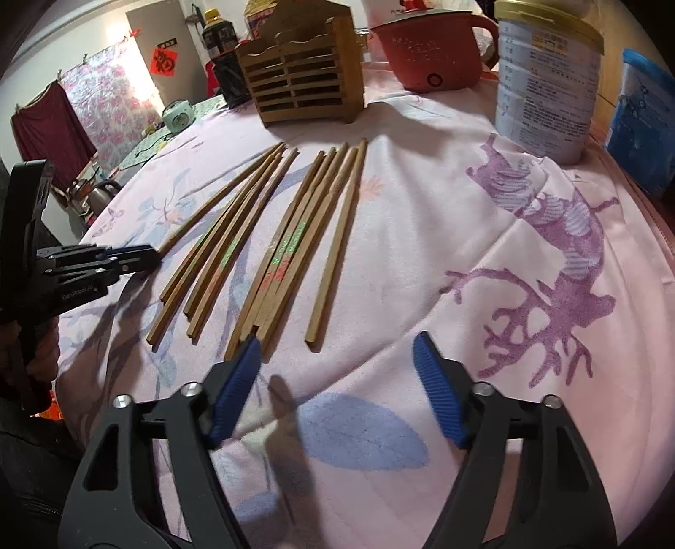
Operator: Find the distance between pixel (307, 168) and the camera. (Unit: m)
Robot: Approximately 0.235 m
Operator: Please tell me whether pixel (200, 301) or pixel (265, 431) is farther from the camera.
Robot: Pixel (200, 301)
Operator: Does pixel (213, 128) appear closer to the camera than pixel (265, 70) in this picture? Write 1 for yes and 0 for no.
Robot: 0
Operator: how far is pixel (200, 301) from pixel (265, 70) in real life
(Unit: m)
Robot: Approximately 0.290 m
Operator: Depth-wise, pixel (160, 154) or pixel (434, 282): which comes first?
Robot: Pixel (434, 282)
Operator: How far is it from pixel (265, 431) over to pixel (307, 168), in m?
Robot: Approximately 0.218 m
